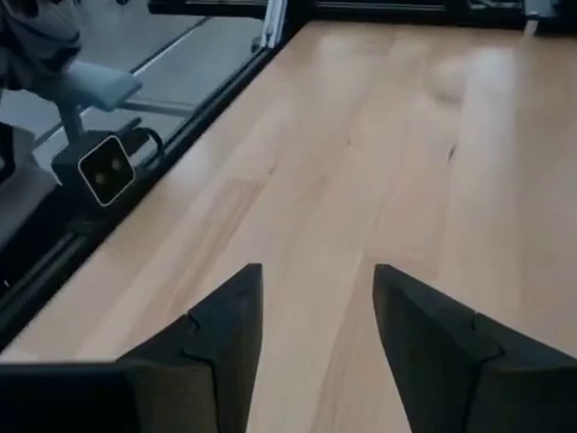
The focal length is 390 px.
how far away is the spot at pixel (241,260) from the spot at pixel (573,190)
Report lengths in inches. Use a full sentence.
Measured point to point, the spot at pixel (573,190) and the spot at pixel (241,260) are 9.7 in apart.
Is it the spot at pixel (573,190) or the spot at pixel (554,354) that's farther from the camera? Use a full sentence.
Between the spot at pixel (573,190) and the spot at pixel (554,354), the more distant from the lens is the spot at pixel (573,190).
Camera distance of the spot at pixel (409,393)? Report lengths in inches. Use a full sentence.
From the viewpoint of this photo, the spot at pixel (409,393) is 3.4 in away.
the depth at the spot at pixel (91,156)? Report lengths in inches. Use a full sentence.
The photo places the spot at pixel (91,156) at a depth of 11.2 in.
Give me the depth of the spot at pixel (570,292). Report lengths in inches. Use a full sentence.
The spot at pixel (570,292) lies at roughly 8.8 in from the camera.
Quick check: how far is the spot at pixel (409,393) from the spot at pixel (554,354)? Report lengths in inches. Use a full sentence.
Measured in 3D, the distance from the spot at pixel (409,393) to the spot at pixel (554,354) is 1.3 in.
